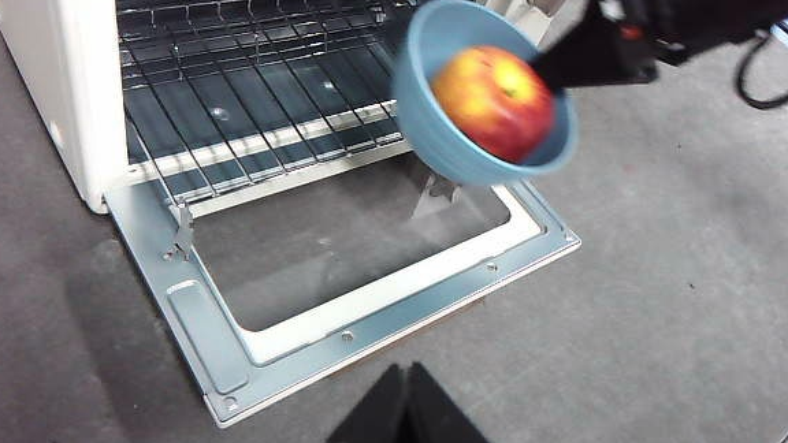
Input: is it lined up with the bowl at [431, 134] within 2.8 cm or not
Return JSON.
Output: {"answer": true}
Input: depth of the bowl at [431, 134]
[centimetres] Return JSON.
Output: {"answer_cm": 35.9}
